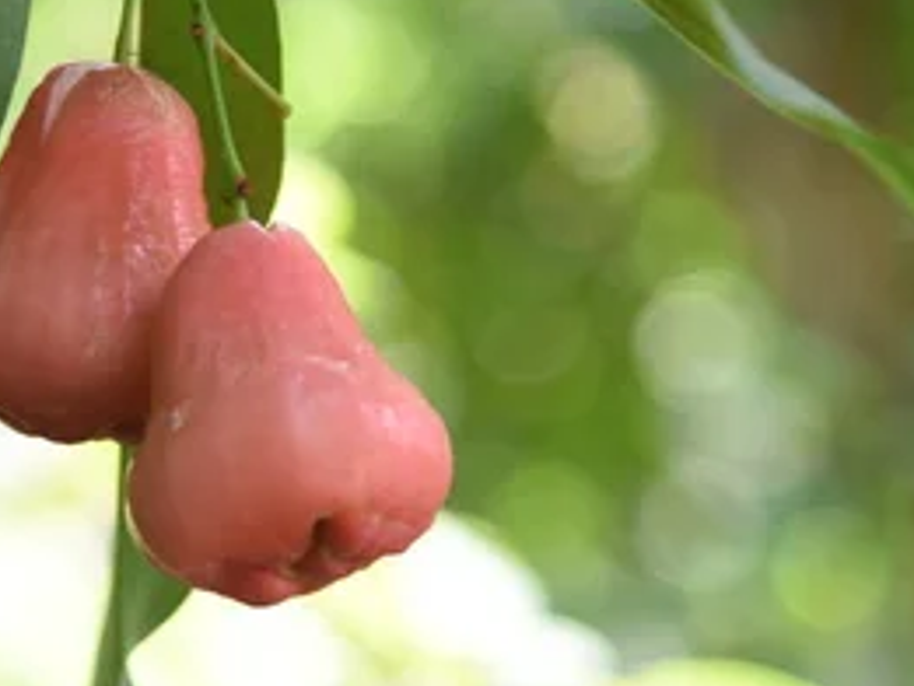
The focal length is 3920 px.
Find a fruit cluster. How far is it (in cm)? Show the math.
Location: (183, 351)
Opposite edges: (8, 148), (372, 561)
Size in pixels = √((372 - 8)² + (561 - 148)²) = 551 px
Actual size ≈ 7.2 cm
Distance = focal length × actual size / size in pixels = 3920 × 7.2 / 551 = 51.2 cm
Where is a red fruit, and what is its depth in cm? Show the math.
Location: (278, 428)
Opposite edges: (232, 225), (313, 589)
Size in pixels = √((313 - 232)² + (589 - 225)²) = 373 px
Actual size ≈ 4.7 cm
Distance = focal length × actual size / size in pixels = 3920 × 4.7 / 373 = 49.4 cm
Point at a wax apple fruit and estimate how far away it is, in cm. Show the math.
Location: (75, 253)
Opposite edges: (22, 428), (134, 68)
Size in pixels = √((134 - 22)² + (428 - 68)²) = 377 px
Actual size ≈ 5.1 cm
Distance = focal length × actual size / size in pixels = 3920 × 5.1 / 377 = 53.0 cm
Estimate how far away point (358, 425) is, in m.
0.496
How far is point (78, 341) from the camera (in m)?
0.521
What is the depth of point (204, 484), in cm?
49.5
